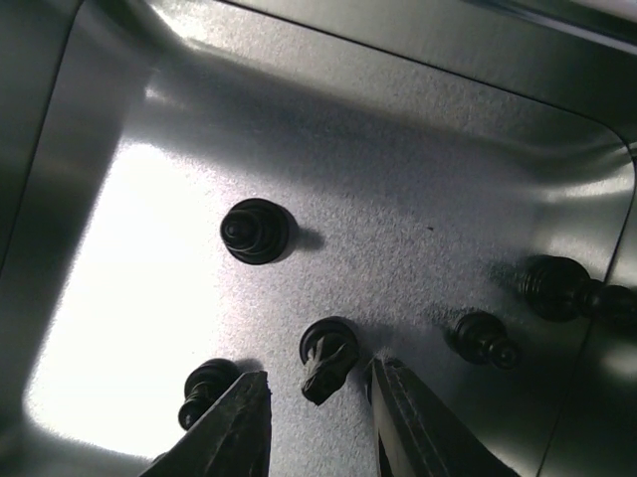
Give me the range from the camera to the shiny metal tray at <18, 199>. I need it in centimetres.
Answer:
13.1 centimetres
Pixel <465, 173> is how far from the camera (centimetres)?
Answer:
13.0 centimetres
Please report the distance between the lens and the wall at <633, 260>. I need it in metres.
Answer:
0.126 metres
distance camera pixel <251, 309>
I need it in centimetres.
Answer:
13.3 centimetres
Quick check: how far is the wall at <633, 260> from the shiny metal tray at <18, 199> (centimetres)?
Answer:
18.8 centimetres
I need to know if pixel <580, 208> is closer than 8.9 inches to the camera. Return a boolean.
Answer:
true
